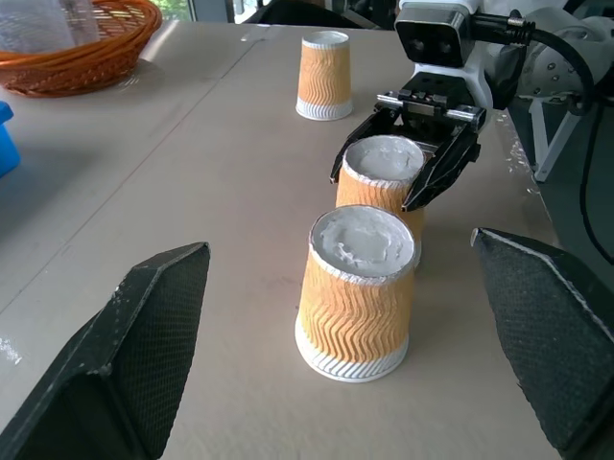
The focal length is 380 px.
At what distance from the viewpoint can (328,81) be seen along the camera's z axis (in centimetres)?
41.9

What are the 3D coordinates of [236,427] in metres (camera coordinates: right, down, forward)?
(-0.040, 0.110, 0.209)

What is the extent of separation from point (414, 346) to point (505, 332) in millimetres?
162

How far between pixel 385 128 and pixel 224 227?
0.503 ft

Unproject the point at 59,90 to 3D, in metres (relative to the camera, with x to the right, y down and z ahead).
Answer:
(-0.322, -0.184, 0.483)

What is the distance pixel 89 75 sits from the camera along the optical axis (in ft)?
1.554

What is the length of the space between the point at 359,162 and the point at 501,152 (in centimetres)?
23.1

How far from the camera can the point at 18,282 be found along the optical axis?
28.3 centimetres

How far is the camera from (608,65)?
0.301 metres

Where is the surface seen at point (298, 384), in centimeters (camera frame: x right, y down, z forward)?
(-0.5, 9.2, 22.5)

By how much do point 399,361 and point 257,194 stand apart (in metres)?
0.196

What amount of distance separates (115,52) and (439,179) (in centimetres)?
44.5

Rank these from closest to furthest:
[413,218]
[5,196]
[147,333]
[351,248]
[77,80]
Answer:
[147,333] → [351,248] → [413,218] → [5,196] → [77,80]

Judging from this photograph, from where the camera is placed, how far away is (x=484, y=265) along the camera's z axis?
0.099 metres

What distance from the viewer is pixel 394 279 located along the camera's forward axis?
18.4cm

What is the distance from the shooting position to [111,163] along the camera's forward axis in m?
0.390

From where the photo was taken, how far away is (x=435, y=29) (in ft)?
0.747

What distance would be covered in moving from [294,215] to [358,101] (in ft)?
0.749

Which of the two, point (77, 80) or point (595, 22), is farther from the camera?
point (77, 80)

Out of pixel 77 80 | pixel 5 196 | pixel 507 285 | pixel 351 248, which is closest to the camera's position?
pixel 507 285

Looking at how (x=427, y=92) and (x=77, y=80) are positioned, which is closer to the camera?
(x=427, y=92)

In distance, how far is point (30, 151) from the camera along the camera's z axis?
0.405 m

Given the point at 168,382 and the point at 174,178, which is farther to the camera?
the point at 174,178
